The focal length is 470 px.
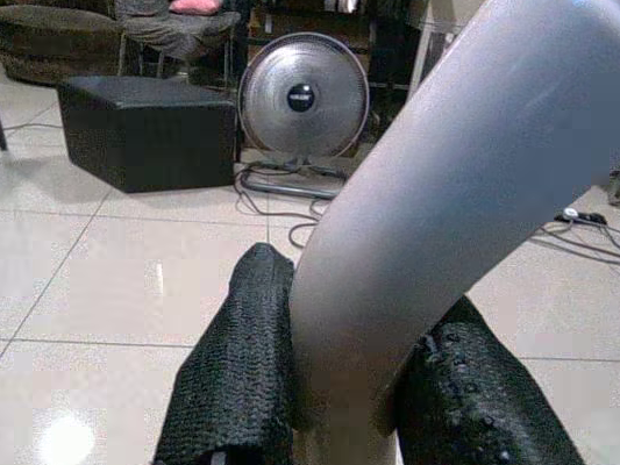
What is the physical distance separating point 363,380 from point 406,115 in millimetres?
38

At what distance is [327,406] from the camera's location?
0.073 metres

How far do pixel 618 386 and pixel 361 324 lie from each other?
1124mm

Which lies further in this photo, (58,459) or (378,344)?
(58,459)

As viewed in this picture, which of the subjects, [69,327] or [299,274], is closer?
[299,274]

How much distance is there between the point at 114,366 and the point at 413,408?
91.1 cm

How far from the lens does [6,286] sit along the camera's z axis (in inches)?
39.76

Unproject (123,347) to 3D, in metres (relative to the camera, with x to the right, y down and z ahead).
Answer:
(-0.363, 0.224, 0.903)

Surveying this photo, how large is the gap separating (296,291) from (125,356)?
915mm

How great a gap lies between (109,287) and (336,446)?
1.069 meters

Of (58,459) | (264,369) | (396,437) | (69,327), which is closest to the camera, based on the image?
(264,369)

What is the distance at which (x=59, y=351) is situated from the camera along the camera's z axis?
875 millimetres

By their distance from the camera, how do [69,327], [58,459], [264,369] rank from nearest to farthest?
[264,369], [58,459], [69,327]

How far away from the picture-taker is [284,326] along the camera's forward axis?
65 mm

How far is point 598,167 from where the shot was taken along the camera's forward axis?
68 mm

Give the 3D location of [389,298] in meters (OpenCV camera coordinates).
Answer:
(0.010, 0.009, 0.062)

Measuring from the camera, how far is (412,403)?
0.063 metres

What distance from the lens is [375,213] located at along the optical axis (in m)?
0.062

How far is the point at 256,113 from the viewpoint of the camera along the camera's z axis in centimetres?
145.9

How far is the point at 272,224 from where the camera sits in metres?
1.353

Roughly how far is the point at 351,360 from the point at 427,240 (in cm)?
2.1

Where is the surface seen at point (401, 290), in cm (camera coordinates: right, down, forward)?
(1.2, 0.7, 6.1)
